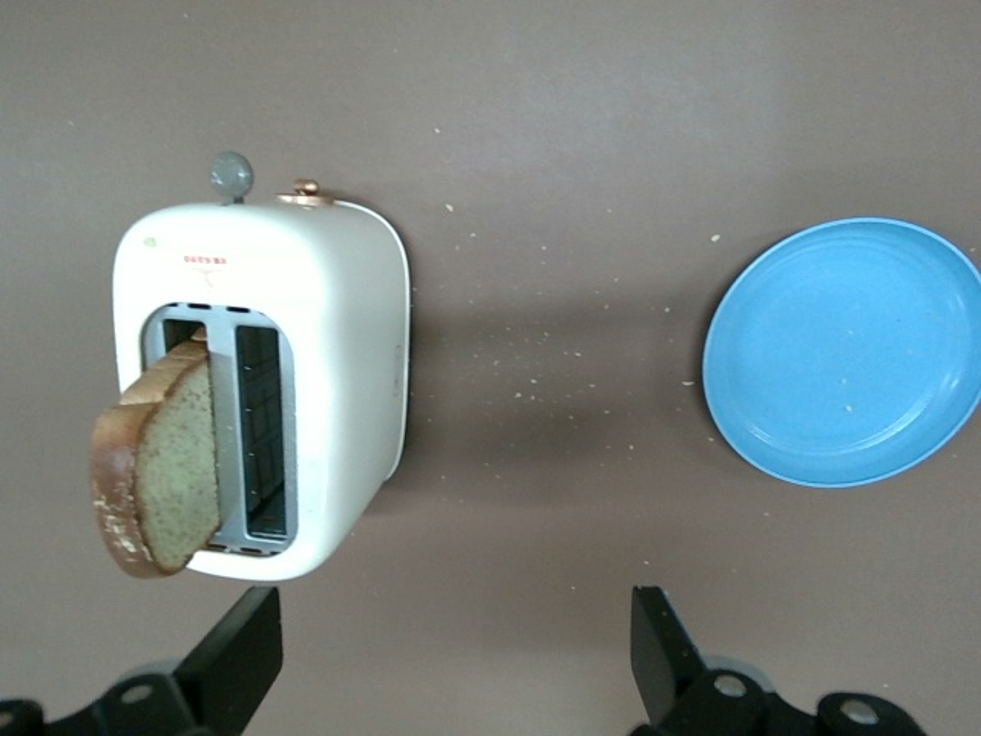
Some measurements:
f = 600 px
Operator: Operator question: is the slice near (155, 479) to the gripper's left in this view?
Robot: Yep
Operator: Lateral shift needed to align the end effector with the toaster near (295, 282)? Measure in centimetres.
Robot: Left by 9.4 cm
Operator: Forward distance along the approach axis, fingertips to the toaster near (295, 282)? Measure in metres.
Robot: 0.150 m
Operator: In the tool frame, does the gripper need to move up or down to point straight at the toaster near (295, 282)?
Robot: Up
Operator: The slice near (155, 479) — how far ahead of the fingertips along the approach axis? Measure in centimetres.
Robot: 11.8 cm
